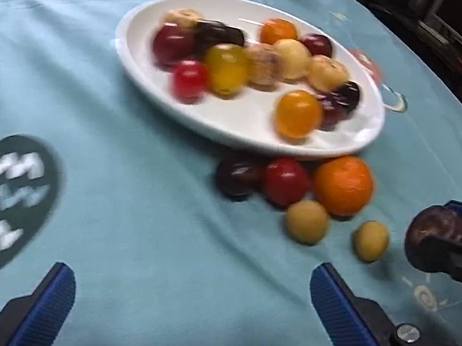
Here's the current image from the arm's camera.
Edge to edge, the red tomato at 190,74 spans 2.9 centimeters.
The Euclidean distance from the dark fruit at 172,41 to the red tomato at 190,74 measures 4.3 centimeters.
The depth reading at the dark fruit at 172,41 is 25.8 centimeters.
